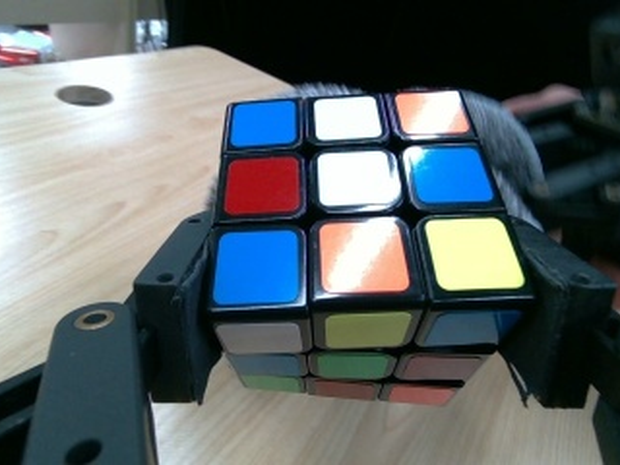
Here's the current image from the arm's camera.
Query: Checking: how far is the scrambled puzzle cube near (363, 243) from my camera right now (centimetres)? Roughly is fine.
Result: 8 centimetres.
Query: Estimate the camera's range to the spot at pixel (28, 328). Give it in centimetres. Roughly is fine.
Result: 20 centimetres.
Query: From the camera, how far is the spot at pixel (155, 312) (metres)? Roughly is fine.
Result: 0.07 metres.
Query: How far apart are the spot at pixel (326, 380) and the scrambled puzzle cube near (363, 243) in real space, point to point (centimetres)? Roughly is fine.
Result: 4 centimetres.
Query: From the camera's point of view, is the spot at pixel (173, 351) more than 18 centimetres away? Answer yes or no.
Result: No.
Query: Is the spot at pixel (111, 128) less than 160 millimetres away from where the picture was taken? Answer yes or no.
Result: No.
